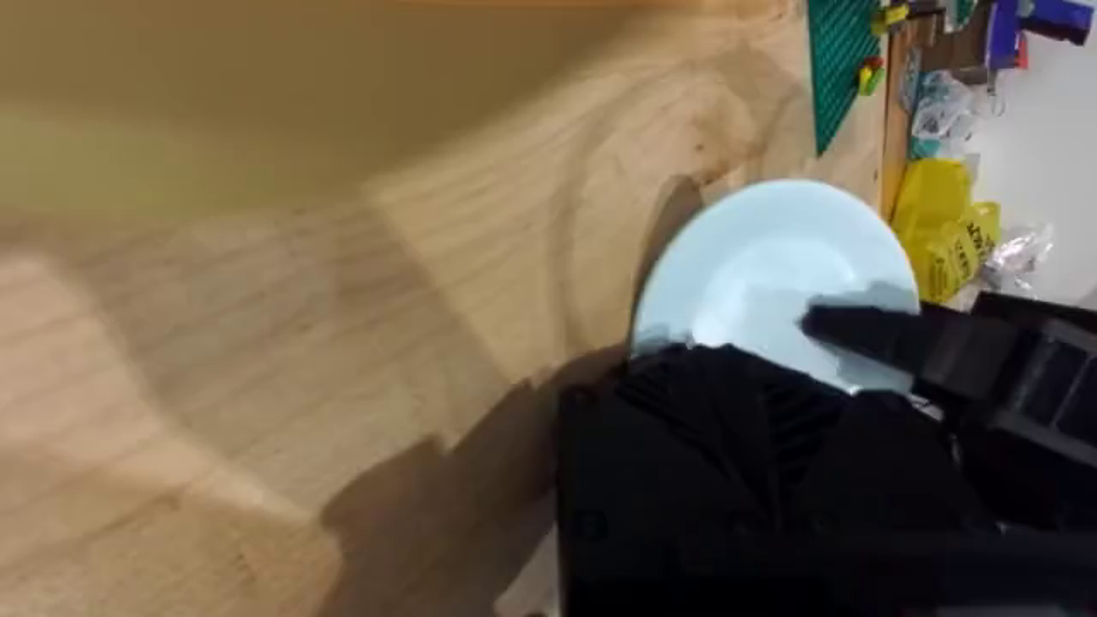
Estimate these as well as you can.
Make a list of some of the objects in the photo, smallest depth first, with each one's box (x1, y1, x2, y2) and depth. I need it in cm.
1. green cutting mat: [807, 0, 881, 154], 36.2 cm
2. yellow object: [859, 65, 884, 96], 39.5 cm
3. yellow object: [891, 159, 1001, 303], 149.6 cm
4. clear plastic bag: [910, 70, 977, 158], 163.7 cm
5. clear plastic bag: [979, 225, 1054, 298], 179.7 cm

